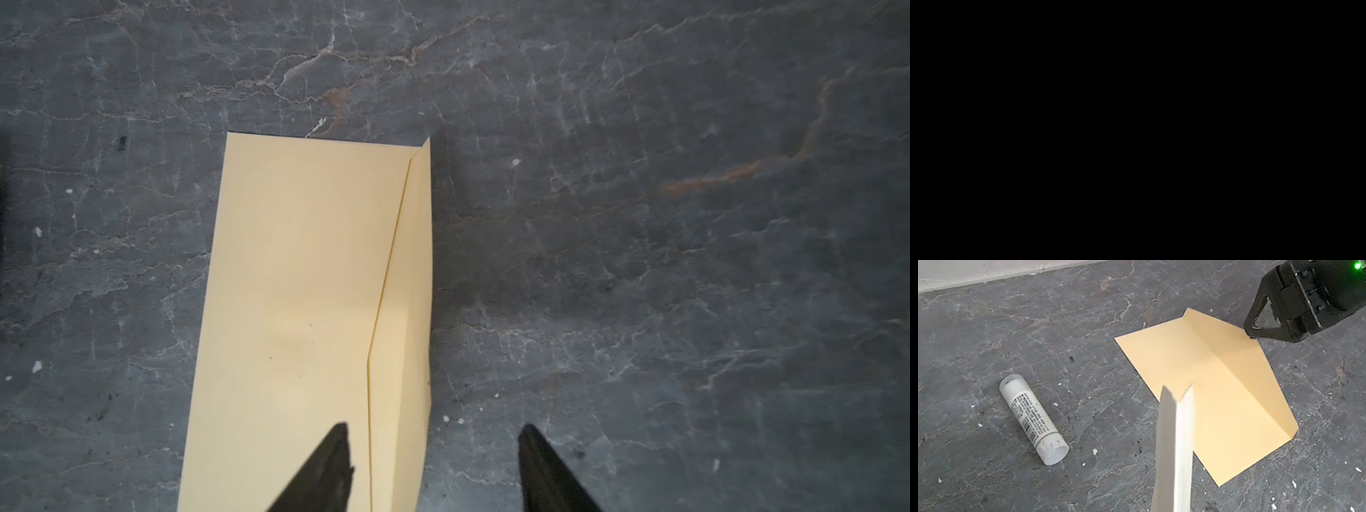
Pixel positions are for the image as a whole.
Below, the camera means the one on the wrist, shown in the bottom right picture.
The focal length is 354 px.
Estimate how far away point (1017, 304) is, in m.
0.47
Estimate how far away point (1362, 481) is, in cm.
38.5
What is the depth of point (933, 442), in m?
0.33
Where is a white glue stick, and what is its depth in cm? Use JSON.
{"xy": [1034, 427], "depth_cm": 32.9}
